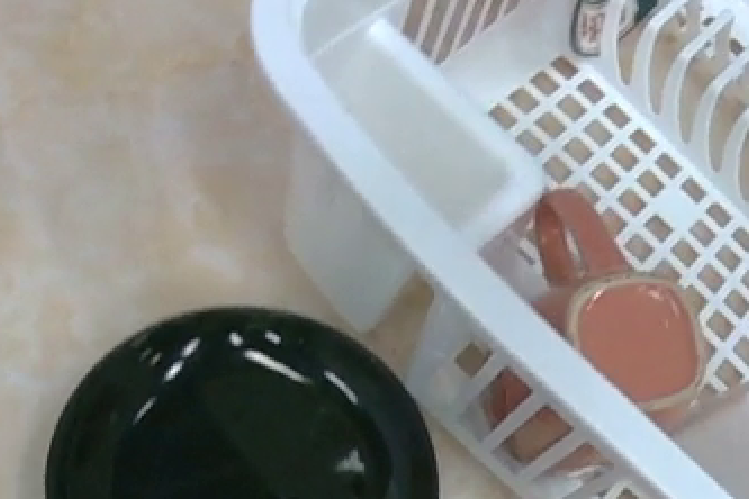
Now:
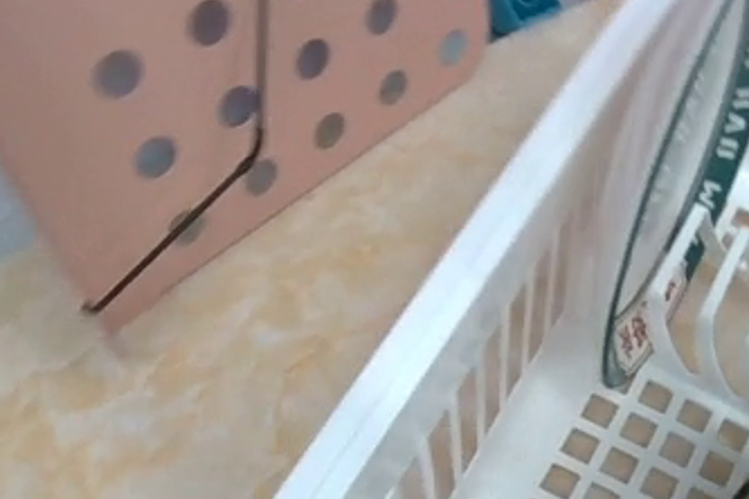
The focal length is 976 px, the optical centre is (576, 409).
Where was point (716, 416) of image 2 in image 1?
[633, 123]
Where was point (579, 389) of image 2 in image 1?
[534, 57]
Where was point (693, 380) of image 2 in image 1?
[624, 93]
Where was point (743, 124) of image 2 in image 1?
out of view
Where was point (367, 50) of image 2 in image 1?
out of view
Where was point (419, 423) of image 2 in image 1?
out of view
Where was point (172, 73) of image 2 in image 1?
out of view
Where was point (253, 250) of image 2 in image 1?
out of view
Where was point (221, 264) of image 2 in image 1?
out of view
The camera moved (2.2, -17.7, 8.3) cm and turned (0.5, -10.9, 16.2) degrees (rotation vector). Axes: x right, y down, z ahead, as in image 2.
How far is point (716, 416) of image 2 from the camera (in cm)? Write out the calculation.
Same point in image 1: (633, 123)
Lens distortion: small
Corrected for the turn = (633, 123) rotated by (-0.5, 10.9, -16.2) degrees = (737, 95)
Parallax in y = 95 - 416 = -321 px
Pixels from centre = 95 - 409 = -314 px
Depth = (focal length * move down - pixels from centre * move ahead) / parallax = (976 * (-17.7) - (-314) * 8.3) / (-321) = (-17275.2 - (-2606.2)) / (-321) = -14669 / (-321) = 45.7 cm
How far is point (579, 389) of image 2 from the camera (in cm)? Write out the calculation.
Same point in image 1: (534, 57)
Lens distortion: small
Corrected for the turn = (534, 57) rotated by (-0.5, 10.9, -16.2) degrees = (622, 66)
Parallax in y = 66 - 389 = -323 px
Pixels from centre = 66 - 409 = -343 px
Depth = (focal length * move down - pixels from centre * move ahead) / parallax = (976 * (-17.7) - (-343) * 8.3) / (-323) = (-17275.2 - (-2846.9)) / (-323) = -14428.3 / (-323) = 44.7 cm
